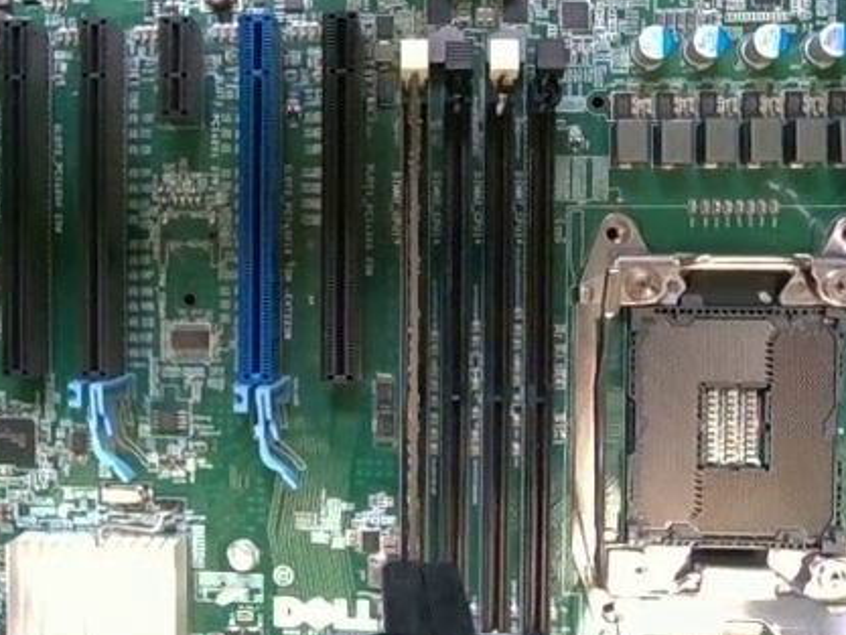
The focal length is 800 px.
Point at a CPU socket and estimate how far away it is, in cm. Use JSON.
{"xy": [735, 420], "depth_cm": 19.5}
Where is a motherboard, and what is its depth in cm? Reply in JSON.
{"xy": [197, 226], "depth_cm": 20.5}
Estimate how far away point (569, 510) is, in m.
0.197
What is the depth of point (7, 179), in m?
0.199
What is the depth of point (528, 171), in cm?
19.6
